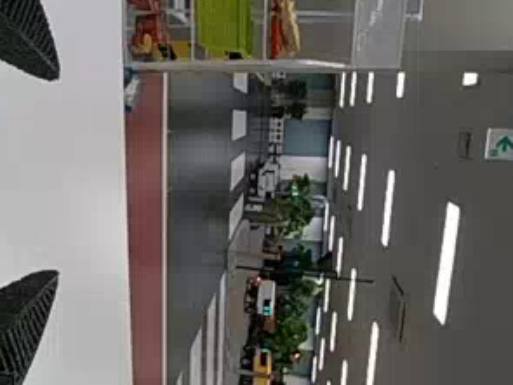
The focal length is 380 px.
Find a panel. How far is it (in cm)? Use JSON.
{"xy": [379, 20], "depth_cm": 150.4}
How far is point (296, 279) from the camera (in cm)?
765.7
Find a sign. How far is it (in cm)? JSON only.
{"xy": [505, 145], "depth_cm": 264.4}
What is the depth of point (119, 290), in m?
0.533
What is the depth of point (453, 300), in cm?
371.9
